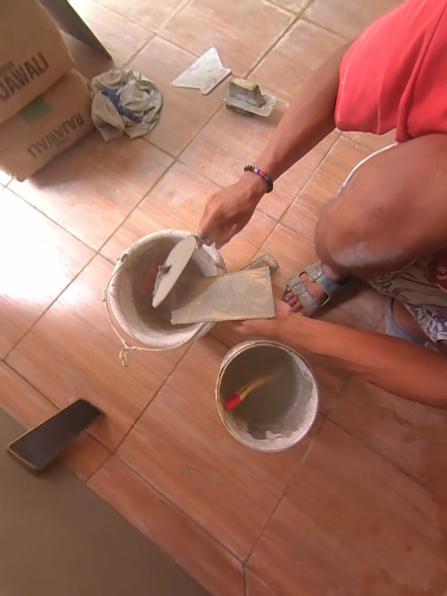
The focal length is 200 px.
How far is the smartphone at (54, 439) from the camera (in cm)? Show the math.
Edge pixels: (19, 461), (96, 406)
True span parallel to the image plane ~ 21.0 cm
Span in pixels = sqrt((96 - 19)**2 + (461 - 406)**2) = 95 px
Depth = focal length * true span / span in pixels = 200 * 21.0 / 95 = 44.2 cm
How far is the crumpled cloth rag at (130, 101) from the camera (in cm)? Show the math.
Edge pixels: (91, 104), (162, 104)
True span parallel to the image plane ~ 23.0 cm
Span in pixels = 162 - 91 = 71 px
Depth = focal length * true span / span in pixels = 200 * 23.0 / 71 = 64.8 cm
